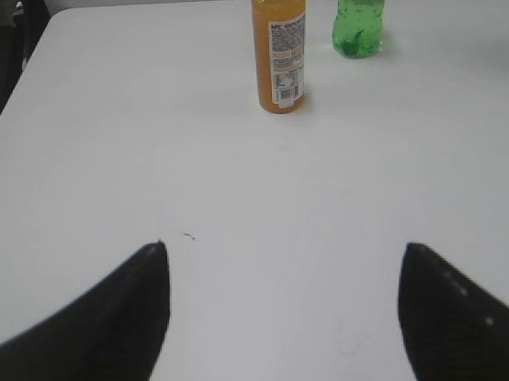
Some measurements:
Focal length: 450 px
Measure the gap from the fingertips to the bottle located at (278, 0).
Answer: 0.340m.
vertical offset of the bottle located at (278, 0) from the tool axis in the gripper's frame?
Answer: Up 0.062m.
